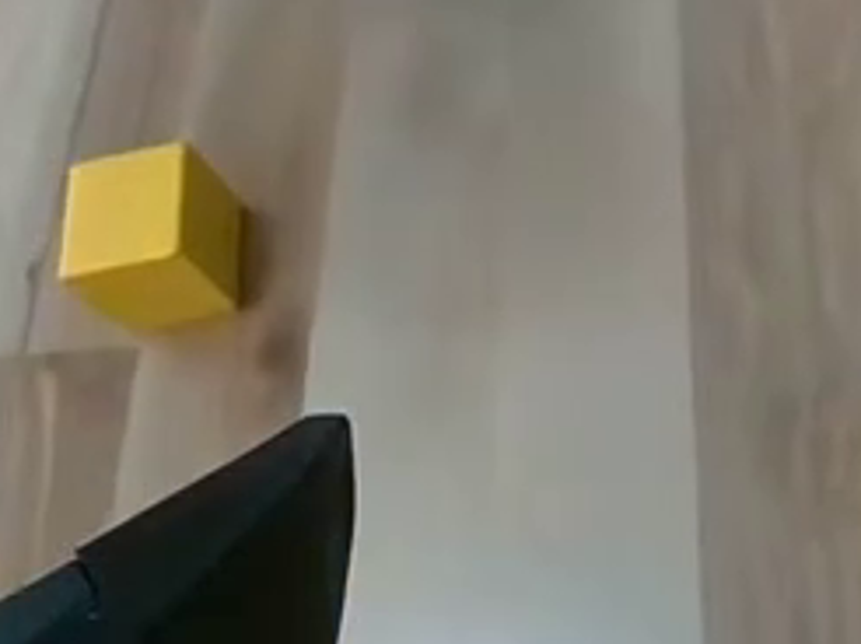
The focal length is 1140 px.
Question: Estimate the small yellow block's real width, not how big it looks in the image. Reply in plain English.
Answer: Roughly 0.039 m.

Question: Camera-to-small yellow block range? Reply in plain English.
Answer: 0.251 m.

